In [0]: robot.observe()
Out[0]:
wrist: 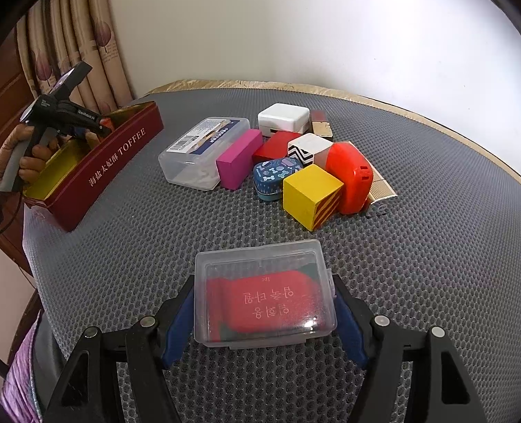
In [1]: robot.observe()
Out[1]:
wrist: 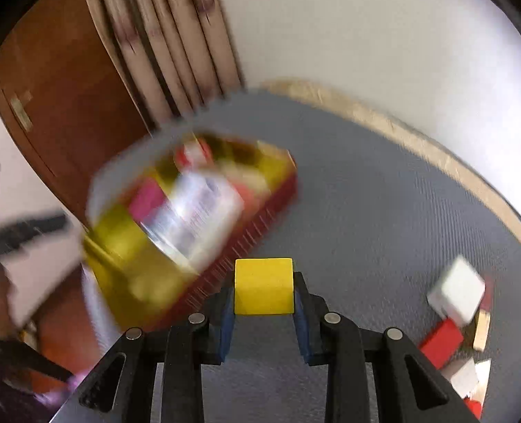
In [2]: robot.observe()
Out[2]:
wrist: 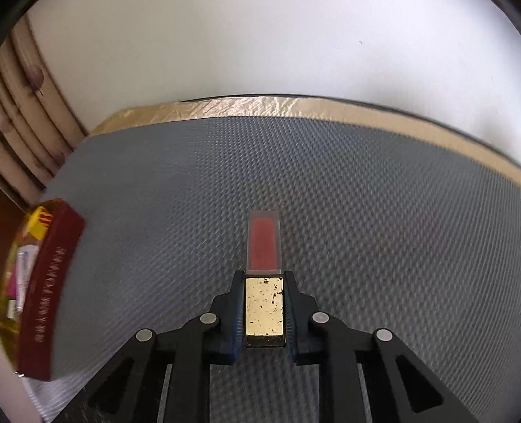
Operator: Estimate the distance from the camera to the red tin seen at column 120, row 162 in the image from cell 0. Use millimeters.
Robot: 237 mm, roughly.
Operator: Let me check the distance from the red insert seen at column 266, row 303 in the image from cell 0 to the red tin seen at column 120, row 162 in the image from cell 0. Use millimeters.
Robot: approx 266 mm
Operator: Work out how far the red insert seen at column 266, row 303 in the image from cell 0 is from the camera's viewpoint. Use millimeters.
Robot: Approximately 91 mm.
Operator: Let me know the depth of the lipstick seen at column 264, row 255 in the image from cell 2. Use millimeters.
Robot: Somewhere near 106 mm.
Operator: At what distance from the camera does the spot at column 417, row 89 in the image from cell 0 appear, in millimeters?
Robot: Maybe 275 mm.
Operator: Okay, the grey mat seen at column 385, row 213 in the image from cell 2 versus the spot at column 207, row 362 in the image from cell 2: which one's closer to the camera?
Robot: I'd say the spot at column 207, row 362 in the image from cell 2.
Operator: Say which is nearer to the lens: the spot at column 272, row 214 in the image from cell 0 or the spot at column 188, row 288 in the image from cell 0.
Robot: The closer one is the spot at column 188, row 288 in the image from cell 0.
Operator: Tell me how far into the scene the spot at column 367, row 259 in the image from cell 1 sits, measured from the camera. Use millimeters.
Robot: It's about 175 mm away.
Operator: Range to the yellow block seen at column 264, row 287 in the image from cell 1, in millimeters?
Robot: Its depth is about 97 mm.
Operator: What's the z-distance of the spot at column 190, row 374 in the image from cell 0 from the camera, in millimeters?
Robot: Looks like 91 mm.
